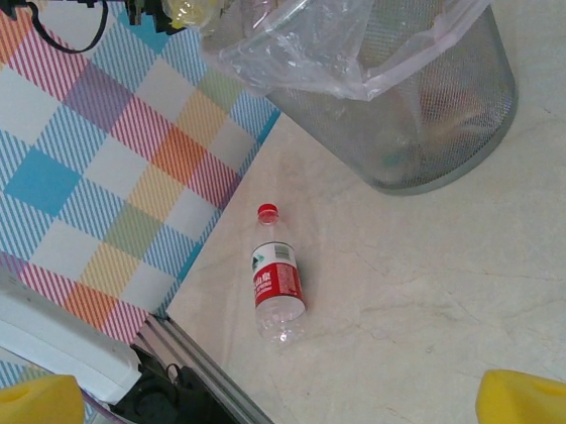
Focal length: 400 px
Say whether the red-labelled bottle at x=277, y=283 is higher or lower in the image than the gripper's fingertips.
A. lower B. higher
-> B.
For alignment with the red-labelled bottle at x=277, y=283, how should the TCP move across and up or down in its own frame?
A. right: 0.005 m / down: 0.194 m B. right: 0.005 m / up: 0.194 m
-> A.
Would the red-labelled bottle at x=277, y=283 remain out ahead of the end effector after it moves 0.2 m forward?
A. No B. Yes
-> B.
